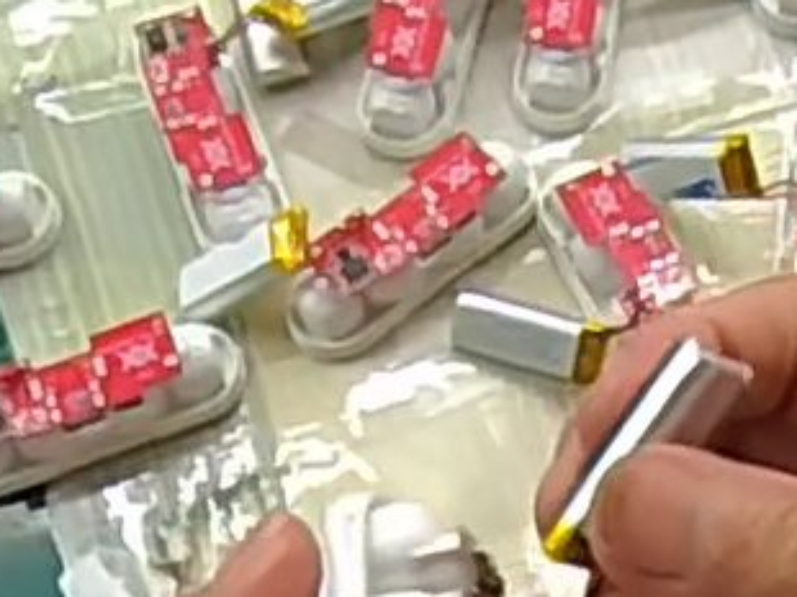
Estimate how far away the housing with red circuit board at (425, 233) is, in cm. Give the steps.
Opposite edges: (290, 334), (519, 159)
Actual span ≈ 6.2 cm
Apparent span = sqrt((519 - 290)^2 + (334 - 159)^2) = 288 px
Focal length ≈ 1680 px
Depth = focal length * actual span / apparent span = 1680 * 6.2 / 288 = 36.2 cm
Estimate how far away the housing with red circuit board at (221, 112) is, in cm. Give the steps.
Opposite edges: (167, 13), (249, 232)
Actual span ≈ 5.1 cm
Apparent span = sqrt((249 - 167)^2 + (232 - 13)^2) = 234 px
Depth = focal length * actual span / apparent span = 1680 * 5.1 / 234 = 36.6 cm
